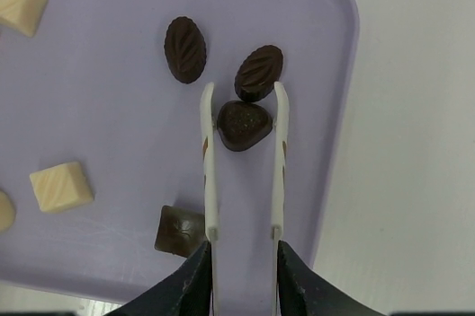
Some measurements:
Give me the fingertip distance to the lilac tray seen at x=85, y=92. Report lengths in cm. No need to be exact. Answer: 15
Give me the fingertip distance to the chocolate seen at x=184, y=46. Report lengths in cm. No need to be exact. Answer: 13
